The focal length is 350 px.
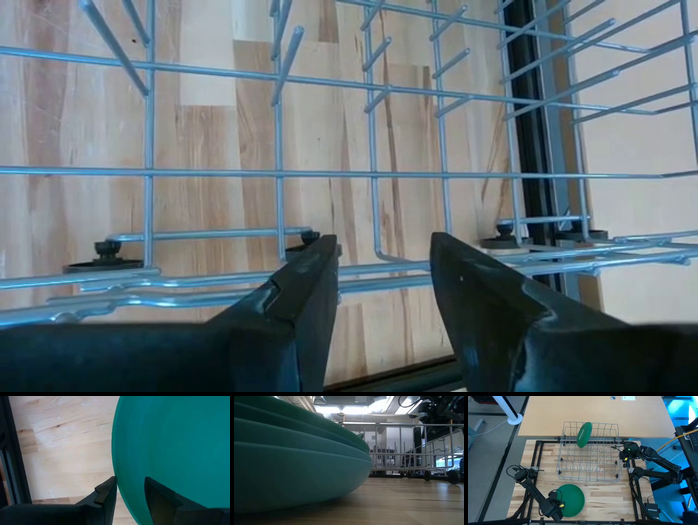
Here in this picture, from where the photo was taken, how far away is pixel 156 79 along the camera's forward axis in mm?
256

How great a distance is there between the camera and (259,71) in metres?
0.28

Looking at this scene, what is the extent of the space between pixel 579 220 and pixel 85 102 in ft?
1.46

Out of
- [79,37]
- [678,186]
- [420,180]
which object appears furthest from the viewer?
[678,186]

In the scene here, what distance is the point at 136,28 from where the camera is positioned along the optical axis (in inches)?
9.97

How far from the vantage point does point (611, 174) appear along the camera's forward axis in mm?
401

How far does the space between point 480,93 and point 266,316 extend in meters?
0.34

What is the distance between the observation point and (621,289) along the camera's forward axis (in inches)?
15.59

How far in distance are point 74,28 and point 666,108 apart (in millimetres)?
611

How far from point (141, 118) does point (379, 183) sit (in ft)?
0.62

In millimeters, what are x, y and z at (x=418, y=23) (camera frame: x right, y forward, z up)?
(67, 334, 160)

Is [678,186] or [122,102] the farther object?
[678,186]

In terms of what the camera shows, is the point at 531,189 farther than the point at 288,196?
Yes

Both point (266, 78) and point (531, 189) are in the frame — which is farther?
point (531, 189)

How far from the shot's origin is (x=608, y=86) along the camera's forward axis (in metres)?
0.41

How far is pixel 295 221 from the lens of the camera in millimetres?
280

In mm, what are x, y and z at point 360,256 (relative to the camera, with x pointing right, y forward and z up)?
(11, 295, -53)

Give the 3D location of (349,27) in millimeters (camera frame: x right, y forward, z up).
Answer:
(1, 310, 145)

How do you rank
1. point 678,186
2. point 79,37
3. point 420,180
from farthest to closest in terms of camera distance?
point 678,186 > point 420,180 > point 79,37

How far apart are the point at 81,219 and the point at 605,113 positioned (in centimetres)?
48.6

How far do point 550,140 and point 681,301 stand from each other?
27.6cm

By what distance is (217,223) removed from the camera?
0.26 meters

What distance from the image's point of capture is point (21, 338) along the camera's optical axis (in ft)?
0.12
